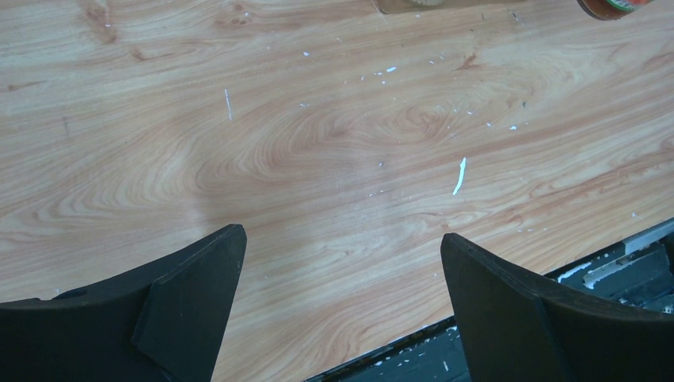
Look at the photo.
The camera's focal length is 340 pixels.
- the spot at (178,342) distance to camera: 9.4cm
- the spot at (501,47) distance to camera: 30.9cm
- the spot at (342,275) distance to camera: 26.5cm
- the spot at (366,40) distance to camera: 27.6cm
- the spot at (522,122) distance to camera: 31.2cm
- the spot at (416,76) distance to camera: 28.6cm
